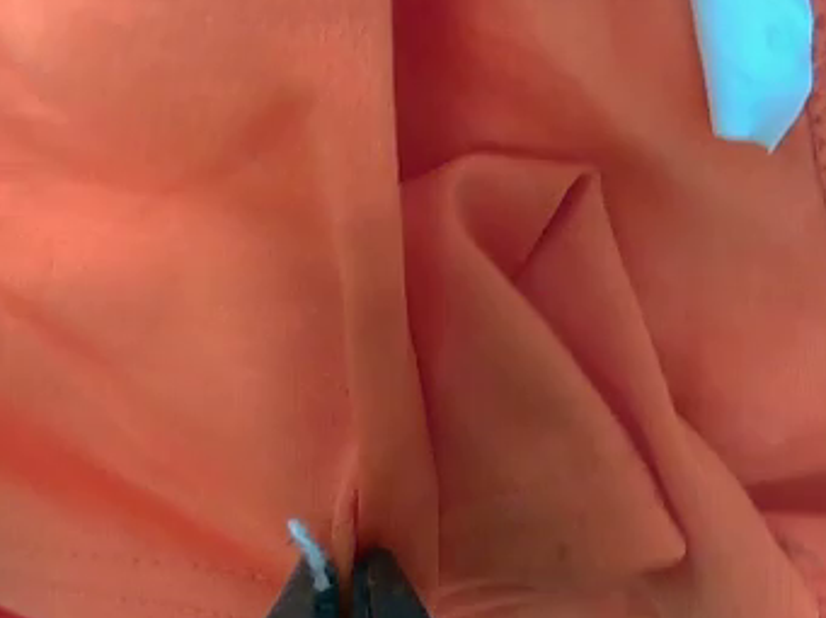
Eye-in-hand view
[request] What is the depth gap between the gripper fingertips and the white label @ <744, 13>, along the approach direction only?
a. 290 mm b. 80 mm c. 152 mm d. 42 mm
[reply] d
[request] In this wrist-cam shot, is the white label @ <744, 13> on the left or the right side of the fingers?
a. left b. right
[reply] b
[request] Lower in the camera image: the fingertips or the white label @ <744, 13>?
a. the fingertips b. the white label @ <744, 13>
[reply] a
